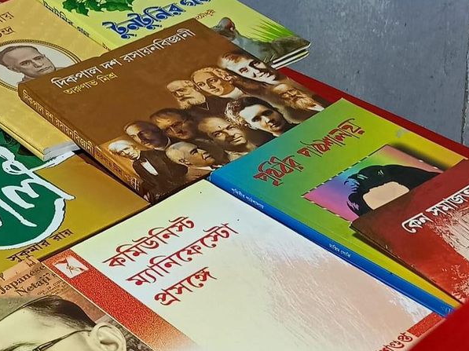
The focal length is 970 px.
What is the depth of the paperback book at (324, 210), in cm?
97.9
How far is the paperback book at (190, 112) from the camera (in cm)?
107.5
